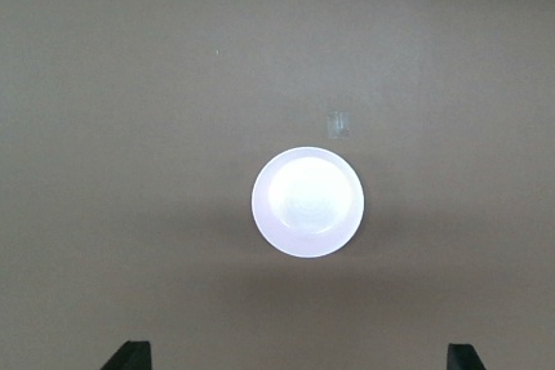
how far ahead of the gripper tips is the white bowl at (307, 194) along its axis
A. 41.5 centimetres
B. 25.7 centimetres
A
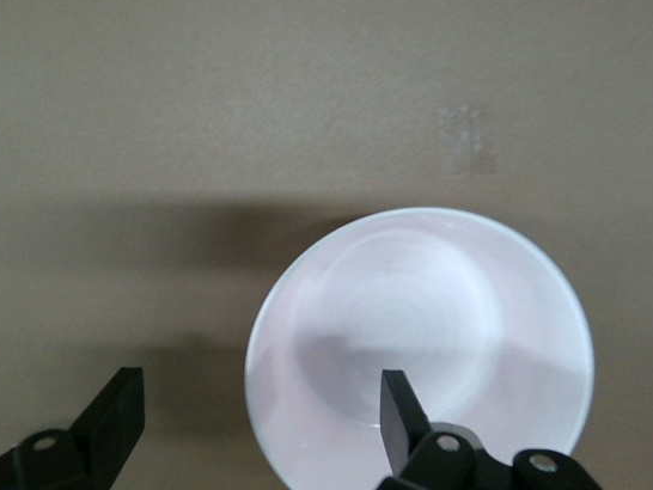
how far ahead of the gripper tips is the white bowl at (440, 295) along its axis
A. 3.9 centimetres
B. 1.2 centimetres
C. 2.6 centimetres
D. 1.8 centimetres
A
